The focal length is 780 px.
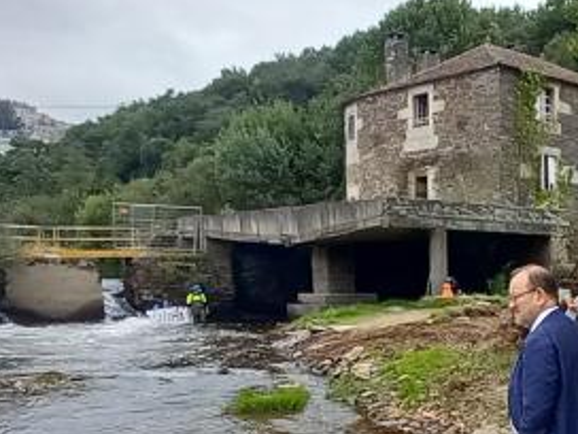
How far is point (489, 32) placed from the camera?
47.4 m

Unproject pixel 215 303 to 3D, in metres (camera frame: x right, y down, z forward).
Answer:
(-2.52, 3.41, 32.21)

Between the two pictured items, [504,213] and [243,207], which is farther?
[243,207]

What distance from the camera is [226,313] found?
1270 inches

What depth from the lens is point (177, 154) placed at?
68282 mm

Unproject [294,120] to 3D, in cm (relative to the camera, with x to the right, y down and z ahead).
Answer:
(71, -477, 4280)

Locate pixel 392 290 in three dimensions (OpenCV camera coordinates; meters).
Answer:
(3.88, 2.71, 29.63)

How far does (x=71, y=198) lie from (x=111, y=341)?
132ft

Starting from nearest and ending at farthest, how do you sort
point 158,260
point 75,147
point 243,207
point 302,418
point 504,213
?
1. point 302,418
2. point 504,213
3. point 158,260
4. point 243,207
5. point 75,147

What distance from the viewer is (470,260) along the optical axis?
27.7 meters

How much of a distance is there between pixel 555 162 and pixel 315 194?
53.4ft

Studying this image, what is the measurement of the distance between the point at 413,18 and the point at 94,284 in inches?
969

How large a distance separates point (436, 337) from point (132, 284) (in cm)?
2119

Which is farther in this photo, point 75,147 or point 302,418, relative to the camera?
point 75,147

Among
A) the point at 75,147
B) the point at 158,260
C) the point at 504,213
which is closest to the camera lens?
the point at 504,213

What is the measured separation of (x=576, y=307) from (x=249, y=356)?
14.0 metres

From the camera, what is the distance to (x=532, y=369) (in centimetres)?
343

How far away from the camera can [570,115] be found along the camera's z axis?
91.9 feet

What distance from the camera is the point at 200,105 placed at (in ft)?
276

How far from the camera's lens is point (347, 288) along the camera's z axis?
2813 centimetres

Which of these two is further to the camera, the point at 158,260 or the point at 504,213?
the point at 158,260

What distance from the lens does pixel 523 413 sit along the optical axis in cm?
340

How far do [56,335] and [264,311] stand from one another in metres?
7.66
